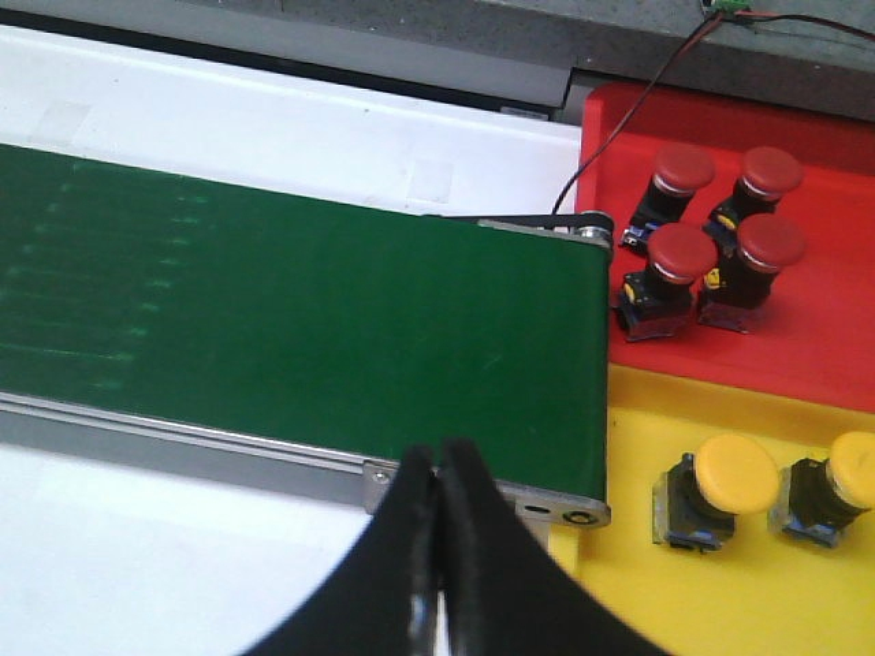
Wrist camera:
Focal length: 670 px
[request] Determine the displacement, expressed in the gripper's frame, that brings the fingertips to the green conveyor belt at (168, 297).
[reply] left: 13.8 centimetres, down: 4.2 centimetres, forward: 22.4 centimetres
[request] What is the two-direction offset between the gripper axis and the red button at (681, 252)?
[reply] right: 13.1 centimetres, down: 2.8 centimetres
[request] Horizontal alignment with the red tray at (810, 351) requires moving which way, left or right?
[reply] right
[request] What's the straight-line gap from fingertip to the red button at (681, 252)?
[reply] 29.5 centimetres
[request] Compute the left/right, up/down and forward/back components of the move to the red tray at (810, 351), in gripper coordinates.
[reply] right: 23.4 centimetres, down: 10.4 centimetres, forward: 29.9 centimetres
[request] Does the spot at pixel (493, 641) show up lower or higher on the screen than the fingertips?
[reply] lower
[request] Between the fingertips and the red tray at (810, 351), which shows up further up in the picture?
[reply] the red tray at (810, 351)
